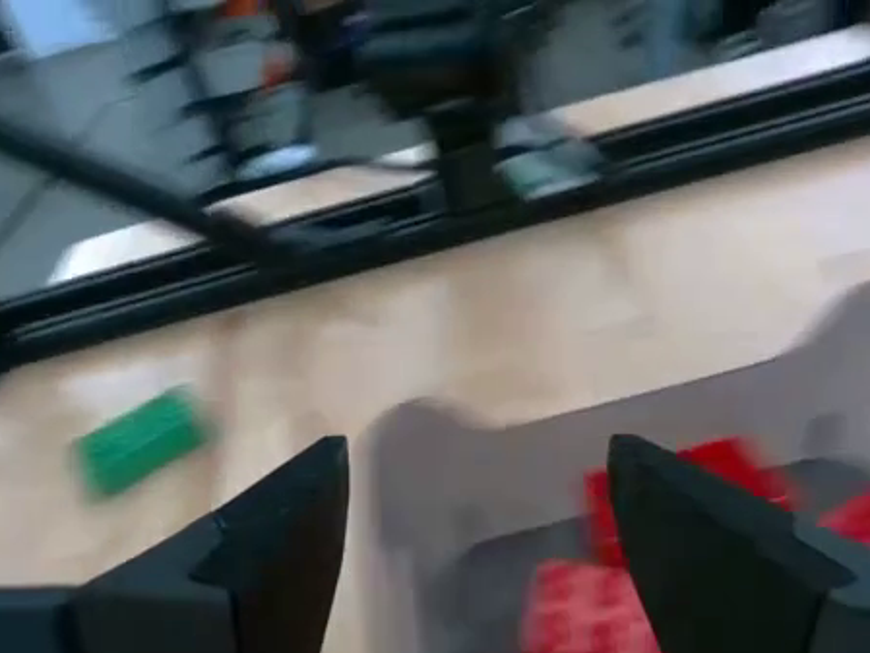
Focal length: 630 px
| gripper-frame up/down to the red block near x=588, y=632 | 92 millimeters down. |
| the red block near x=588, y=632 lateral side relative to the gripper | Right. |
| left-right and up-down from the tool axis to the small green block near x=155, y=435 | 144 millimeters left; 96 millimeters down. |
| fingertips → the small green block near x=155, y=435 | 256 millimeters. |
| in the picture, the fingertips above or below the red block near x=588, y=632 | Above. |
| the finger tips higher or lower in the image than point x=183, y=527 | Higher. |
